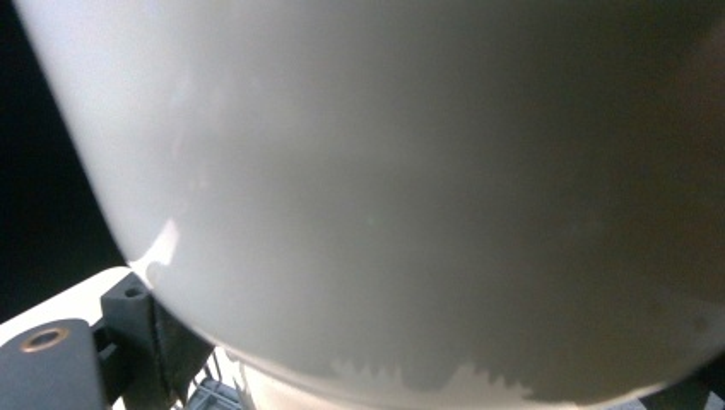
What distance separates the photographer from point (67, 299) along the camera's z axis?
460 mm

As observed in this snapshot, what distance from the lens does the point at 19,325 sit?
0.419m

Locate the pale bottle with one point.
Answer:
(411, 187)

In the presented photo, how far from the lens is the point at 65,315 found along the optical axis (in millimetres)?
436
